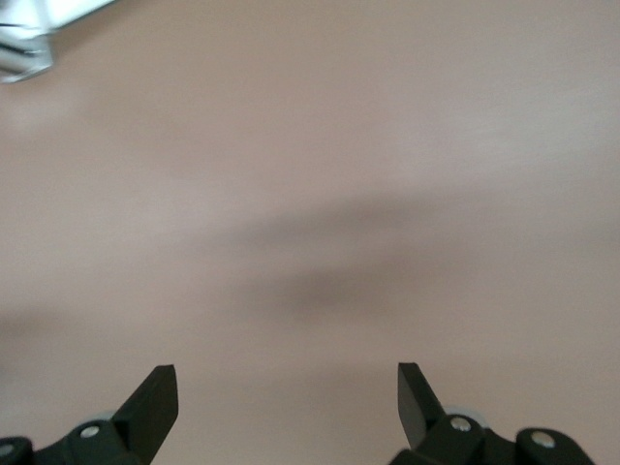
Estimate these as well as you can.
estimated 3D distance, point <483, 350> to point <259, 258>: 25 centimeters
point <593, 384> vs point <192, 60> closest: point <593, 384>
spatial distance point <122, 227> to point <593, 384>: 54 centimeters
